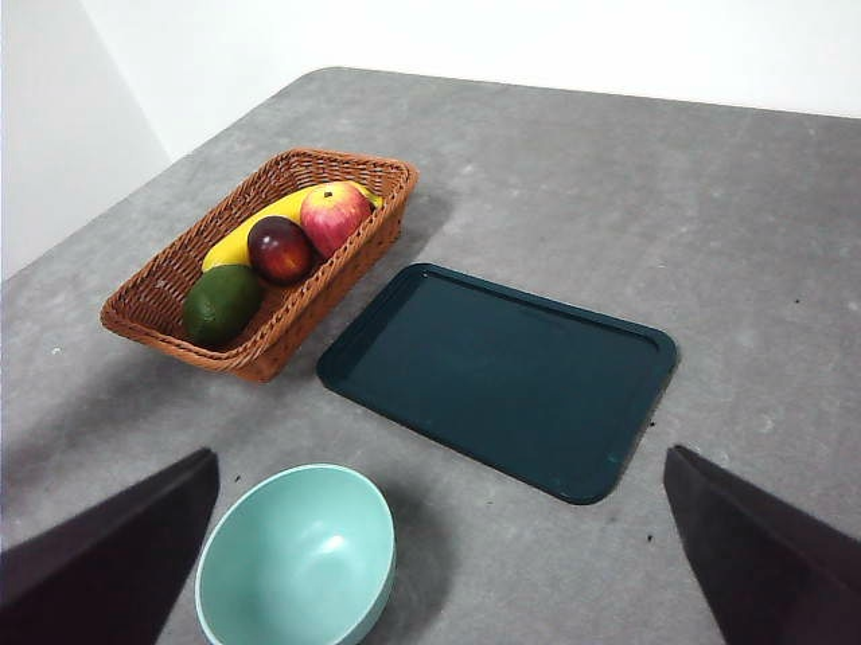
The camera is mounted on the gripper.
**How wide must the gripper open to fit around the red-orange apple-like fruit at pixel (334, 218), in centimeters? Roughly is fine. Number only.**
7

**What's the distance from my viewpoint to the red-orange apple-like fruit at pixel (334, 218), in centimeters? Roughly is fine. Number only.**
57

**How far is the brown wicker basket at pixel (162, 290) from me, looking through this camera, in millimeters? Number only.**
595

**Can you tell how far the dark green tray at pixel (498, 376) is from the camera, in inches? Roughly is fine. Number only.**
19

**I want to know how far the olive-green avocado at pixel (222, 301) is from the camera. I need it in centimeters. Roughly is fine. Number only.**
54

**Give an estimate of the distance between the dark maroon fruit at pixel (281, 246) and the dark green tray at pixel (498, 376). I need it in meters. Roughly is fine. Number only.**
0.24

